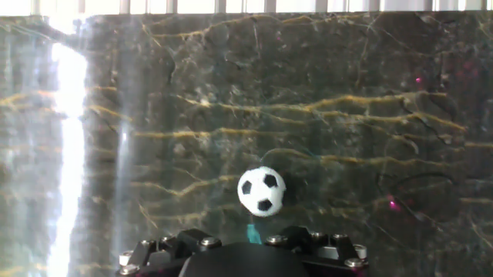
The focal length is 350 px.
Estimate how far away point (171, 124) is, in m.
0.285
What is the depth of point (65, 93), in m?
0.294
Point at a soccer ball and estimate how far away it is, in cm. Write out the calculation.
Pixel: (260, 184)
Edge pixels: (255, 168), (268, 216)
Size in pixels = sqrt((268 - 255)^2 + (216 - 168)^2) = 50 px
Physical size ≈ 3.5 cm
Distance = focal length * physical size / size in pixels = 350 * 3.5 / 50 = 24.5 cm
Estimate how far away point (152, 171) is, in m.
0.287
